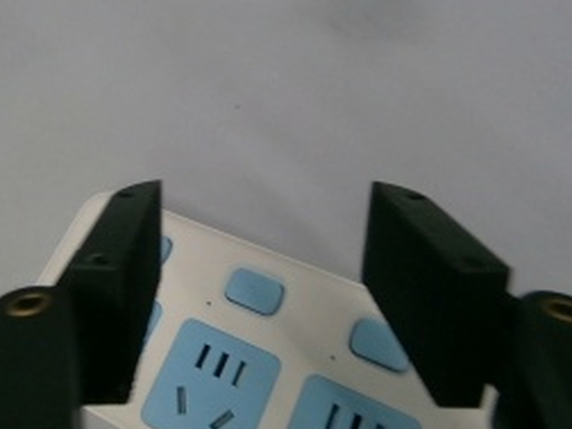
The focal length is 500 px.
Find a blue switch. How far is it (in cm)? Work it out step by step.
Location: (253, 289)
Endpoints: (229, 281), (280, 301)
Size in pixels = √((280 − 229)² + (301 − 281)²) = 55 px
True size ≈ 1.8 cm
Distance from the camera = focal length × true size ÷ size in pixels = 500 × 1.8 ÷ 55 = 16.4 cm
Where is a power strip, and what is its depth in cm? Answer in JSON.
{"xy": [278, 373], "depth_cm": 14.9}
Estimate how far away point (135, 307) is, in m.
0.079
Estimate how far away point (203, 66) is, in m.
0.249
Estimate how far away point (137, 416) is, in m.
0.151
